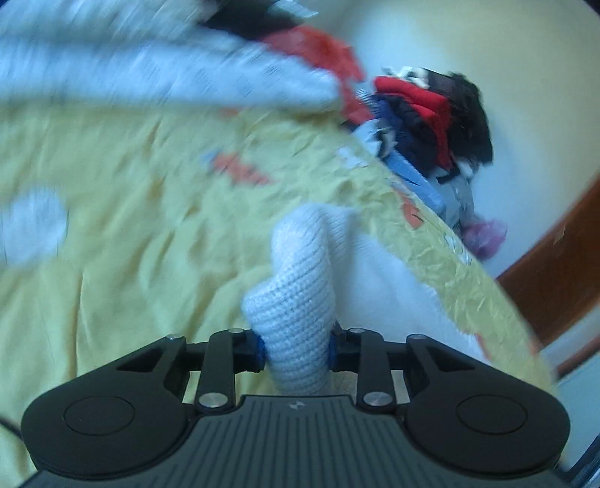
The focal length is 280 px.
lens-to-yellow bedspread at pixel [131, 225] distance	18 cm.
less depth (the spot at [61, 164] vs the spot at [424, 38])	The spot at [61, 164].
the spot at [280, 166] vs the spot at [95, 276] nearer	The spot at [95, 276].
